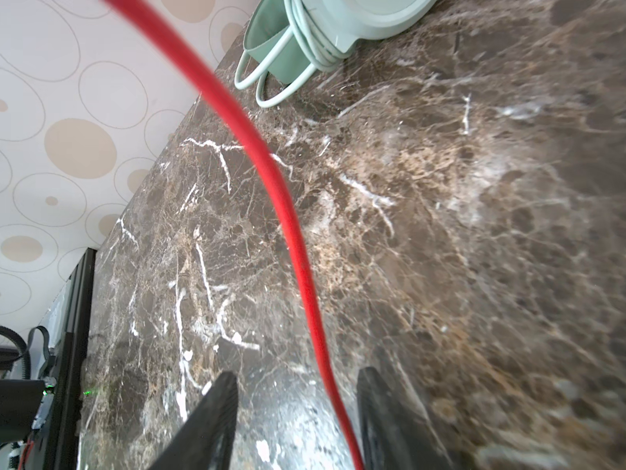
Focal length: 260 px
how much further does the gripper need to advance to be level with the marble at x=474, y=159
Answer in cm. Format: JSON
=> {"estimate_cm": 6.9}
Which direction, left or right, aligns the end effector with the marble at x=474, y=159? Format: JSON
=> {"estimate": "right"}
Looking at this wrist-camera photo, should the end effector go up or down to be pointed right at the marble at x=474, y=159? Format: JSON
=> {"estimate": "up"}
